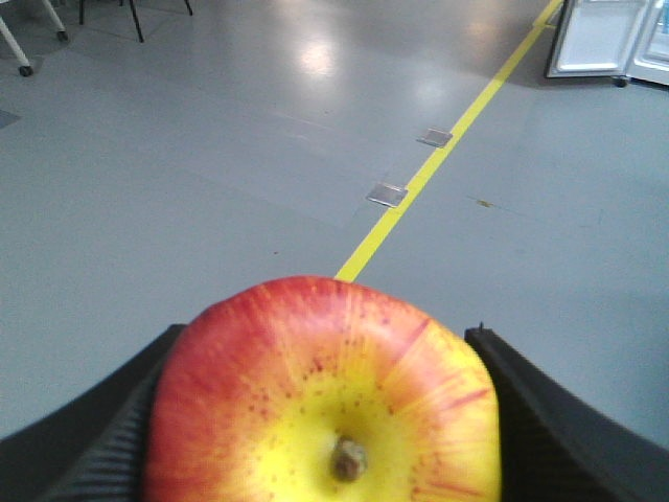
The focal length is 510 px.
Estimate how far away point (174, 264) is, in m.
1.62
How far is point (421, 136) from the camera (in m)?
2.18
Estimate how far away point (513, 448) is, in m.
0.09
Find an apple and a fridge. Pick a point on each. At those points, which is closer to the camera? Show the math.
Apple: pixel (309, 389), depth ≈ 9.3 cm
Fridge: pixel (617, 39), depth ≈ 236.4 cm
Depths: 9.3 < 236.4
Answer: apple
